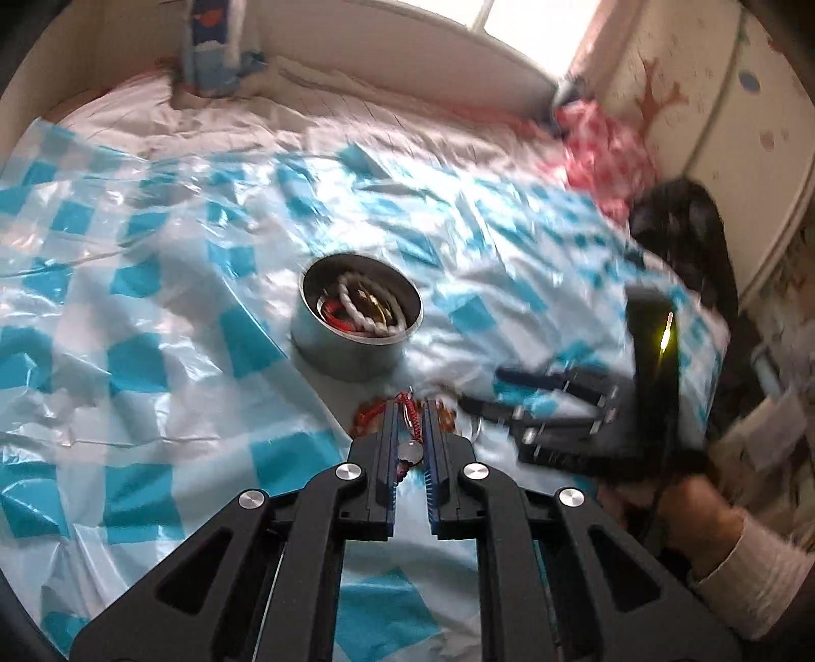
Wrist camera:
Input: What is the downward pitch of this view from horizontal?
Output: 44 deg
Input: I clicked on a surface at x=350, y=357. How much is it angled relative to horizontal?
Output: 90 deg
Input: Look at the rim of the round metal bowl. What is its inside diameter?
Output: 93 mm
